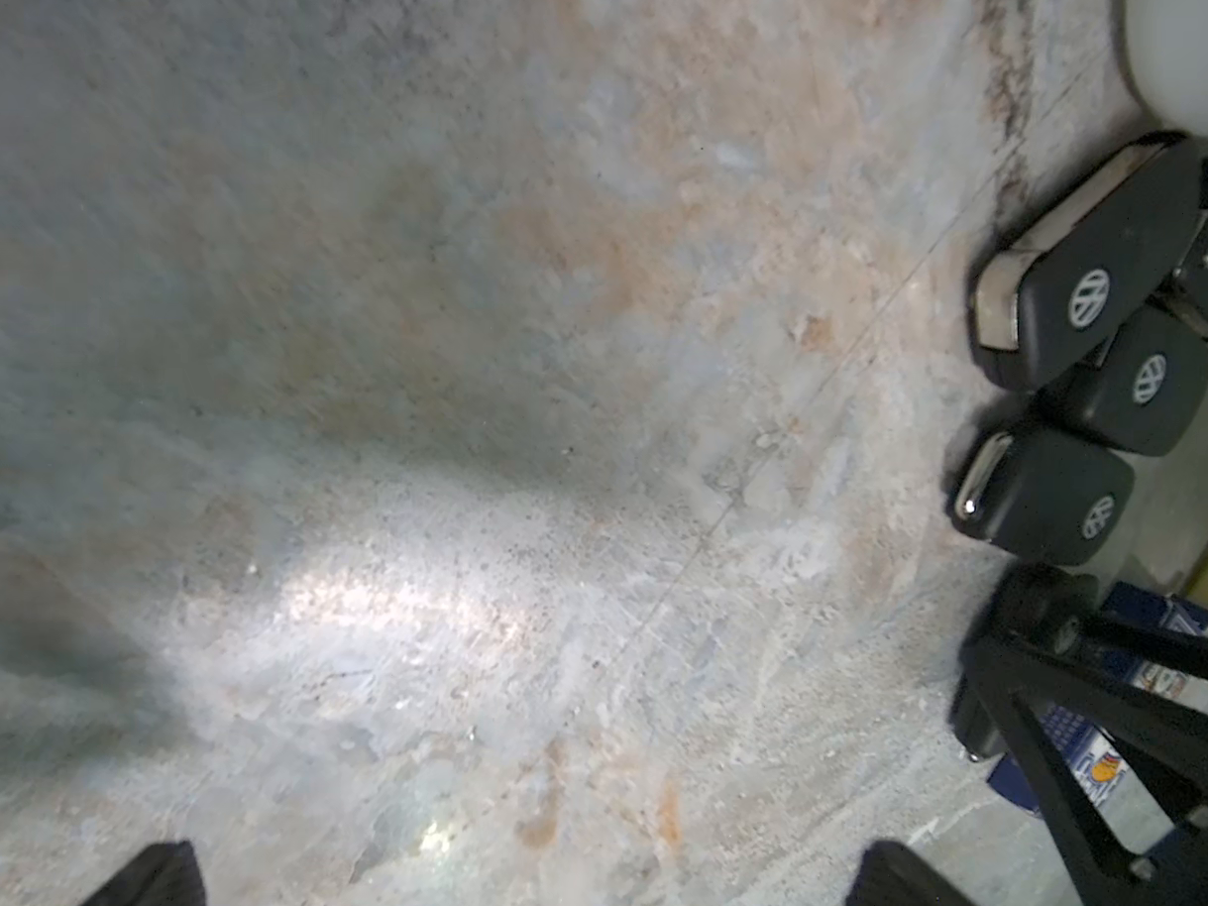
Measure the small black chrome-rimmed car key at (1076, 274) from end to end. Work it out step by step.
Real size ≈ 6.5 cm
Edge pixels: (976, 360), (1198, 172)
Size in the image = √((1198 - 976)² + (360 - 172)²) = 291 px
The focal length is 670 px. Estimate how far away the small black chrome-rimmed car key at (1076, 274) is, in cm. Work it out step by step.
Depth = focal length × real size / size in the image = 670 × 6.5 / 291 = 15.0 cm
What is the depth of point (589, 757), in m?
0.157
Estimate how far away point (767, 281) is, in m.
0.131
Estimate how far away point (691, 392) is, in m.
0.132
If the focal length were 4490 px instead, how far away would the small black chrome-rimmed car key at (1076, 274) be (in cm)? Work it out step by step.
Depth = focal length × real size / size in the image = 4490 × 6.5 / 291 = 100.3 cm
